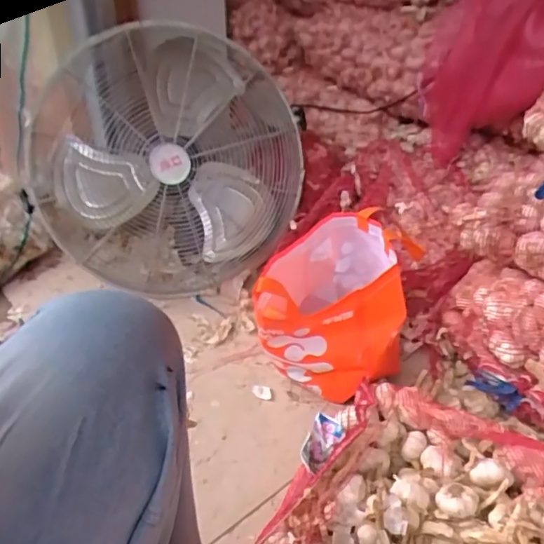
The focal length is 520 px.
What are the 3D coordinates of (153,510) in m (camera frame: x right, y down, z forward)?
(-0.081, 0.164, 0.358)

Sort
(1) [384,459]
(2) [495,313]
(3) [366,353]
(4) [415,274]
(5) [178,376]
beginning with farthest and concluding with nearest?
1. (4) [415,274]
2. (3) [366,353]
3. (2) [495,313]
4. (1) [384,459]
5. (5) [178,376]

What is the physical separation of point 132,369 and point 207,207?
2.534ft

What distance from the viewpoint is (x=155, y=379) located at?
367 millimetres

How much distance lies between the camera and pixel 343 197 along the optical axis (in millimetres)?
1088

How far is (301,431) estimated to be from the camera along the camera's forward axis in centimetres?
83.3

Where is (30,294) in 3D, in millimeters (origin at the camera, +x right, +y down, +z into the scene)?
(-544, 50, 1175)

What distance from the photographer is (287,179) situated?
1.102 m

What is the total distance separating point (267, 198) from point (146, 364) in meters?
0.774

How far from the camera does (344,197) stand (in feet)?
3.562

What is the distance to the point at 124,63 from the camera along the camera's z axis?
104.0 centimetres

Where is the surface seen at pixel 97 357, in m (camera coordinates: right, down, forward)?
(-0.116, 0.057, 0.347)

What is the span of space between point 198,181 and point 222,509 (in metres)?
0.636

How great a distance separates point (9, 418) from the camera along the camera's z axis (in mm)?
326

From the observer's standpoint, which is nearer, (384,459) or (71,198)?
(384,459)

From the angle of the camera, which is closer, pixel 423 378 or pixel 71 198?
pixel 423 378

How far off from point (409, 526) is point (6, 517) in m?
0.466

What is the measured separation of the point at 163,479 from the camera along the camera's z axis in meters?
0.362

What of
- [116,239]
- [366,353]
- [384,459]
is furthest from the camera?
[116,239]

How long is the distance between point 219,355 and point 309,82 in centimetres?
75.8

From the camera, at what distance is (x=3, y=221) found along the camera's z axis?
118.9 cm

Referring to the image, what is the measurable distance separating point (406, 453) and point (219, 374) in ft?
1.228
